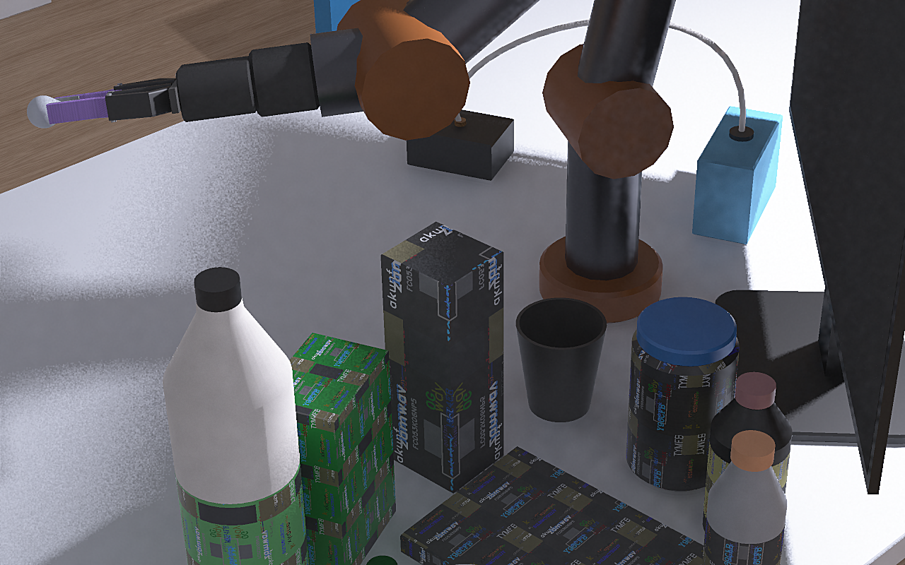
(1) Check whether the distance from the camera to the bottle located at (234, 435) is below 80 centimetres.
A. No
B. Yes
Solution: A.
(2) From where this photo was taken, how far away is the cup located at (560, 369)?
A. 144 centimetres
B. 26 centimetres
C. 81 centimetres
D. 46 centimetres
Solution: A.
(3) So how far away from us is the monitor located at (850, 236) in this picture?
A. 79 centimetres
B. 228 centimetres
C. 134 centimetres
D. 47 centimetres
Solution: C.
